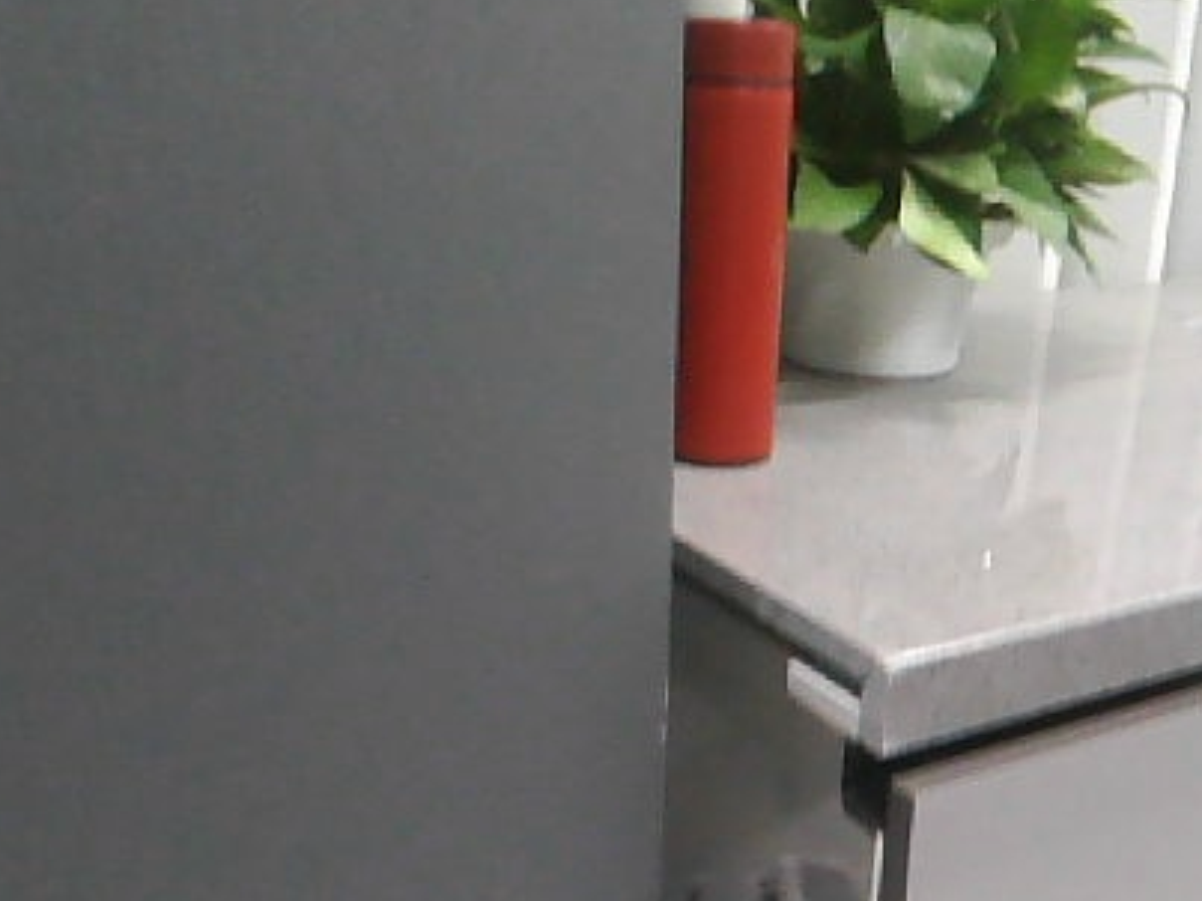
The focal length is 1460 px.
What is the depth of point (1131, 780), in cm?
71.2
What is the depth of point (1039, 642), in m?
0.65
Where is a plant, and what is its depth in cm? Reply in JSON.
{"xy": [958, 52], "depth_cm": 93.3}
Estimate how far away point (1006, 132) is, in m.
1.03
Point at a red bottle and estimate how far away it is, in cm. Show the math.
Location: (741, 61)
Edge pixels: (728, 464), (741, 23)
Span in the image = sqrt((741 - 728)^2 + (464 - 23)^2) = 441 px
Real span: about 24.0 cm
Depth = focal length * real span / span in the image = 1460 * 24.0 / 441 = 79.5 cm
